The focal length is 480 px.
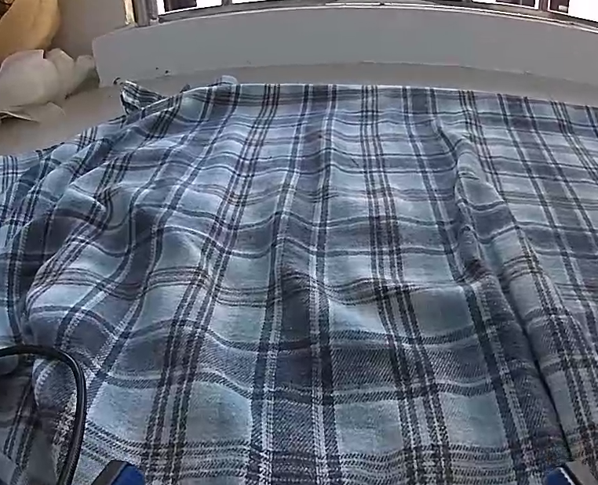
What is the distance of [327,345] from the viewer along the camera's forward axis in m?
0.205

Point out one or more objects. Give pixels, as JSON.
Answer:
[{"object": "black cable", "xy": [79, 414]}]

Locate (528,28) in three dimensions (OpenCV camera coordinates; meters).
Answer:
(0.317, -0.326, 0.596)

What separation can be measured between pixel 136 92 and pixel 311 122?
0.236 m

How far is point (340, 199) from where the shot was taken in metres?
0.314

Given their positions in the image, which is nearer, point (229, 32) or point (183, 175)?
point (183, 175)

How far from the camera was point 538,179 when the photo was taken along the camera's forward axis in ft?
1.113

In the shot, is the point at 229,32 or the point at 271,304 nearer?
the point at 271,304

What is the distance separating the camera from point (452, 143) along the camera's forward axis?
1.230 feet

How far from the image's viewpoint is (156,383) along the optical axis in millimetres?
187

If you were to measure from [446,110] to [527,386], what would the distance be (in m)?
0.353

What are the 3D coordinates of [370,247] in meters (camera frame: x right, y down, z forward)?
(0.041, 0.002, 0.274)

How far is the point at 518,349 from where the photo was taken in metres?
0.186

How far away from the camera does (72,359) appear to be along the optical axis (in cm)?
18.3

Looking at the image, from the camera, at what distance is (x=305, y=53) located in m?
0.667

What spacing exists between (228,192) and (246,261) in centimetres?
8.2

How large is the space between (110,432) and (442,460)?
12.5 centimetres

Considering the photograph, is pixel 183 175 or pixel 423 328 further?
pixel 183 175
